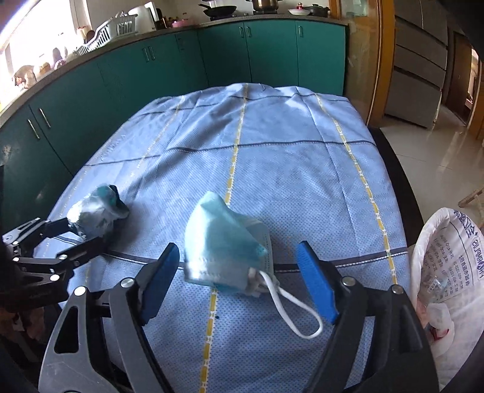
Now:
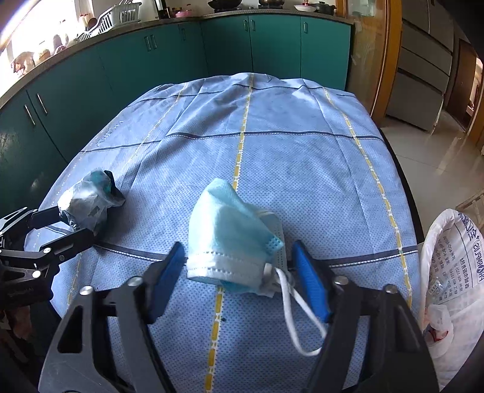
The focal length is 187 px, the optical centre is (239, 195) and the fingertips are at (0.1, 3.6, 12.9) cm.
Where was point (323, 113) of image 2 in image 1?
[315, 120]
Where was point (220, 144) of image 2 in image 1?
[215, 157]
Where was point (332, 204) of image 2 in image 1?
[319, 210]
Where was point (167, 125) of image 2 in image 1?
[167, 139]
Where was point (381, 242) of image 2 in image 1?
[367, 245]
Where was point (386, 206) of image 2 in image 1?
[374, 210]
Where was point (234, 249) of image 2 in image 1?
[223, 256]
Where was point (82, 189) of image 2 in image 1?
[90, 203]
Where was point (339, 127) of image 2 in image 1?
[330, 134]
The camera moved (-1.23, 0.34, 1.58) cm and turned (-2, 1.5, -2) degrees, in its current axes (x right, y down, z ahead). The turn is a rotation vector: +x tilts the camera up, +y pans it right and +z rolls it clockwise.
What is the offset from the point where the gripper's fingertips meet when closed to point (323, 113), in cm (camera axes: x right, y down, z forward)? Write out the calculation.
Match in image 1: (315, 120)
Lens distortion: too large to triangulate
Depth ~ 25.0 cm
Right of the camera ~ 13.2 cm
Down from the camera ~ -13.0 cm
From the fingertips = (right, down, depth) - fingertips = (13.2, -13.0, 25.0) - (0.1, 3.6, 12.9) = (13.1, -16.6, 12.1) cm
Between the fingers? no
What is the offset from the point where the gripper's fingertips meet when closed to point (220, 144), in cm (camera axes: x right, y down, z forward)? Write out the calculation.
Match in image 1: (215, 157)
Lens distortion: small
Without the rotation = (215, 157) rotated by (2, -1.5, 2) degrees = (211, 149)
Shift in x = 211 - 220 = -9 px, too small to triangulate
Depth ~ 21.9 cm
Right of the camera ~ -2.3 cm
Down from the camera ~ -6.2 cm
From the fingertips = (right, down, depth) - fingertips = (-2.3, -6.2, 21.9) - (0.1, 3.6, 12.9) = (-2.4, -9.8, 9.0) cm
Between the fingers? no
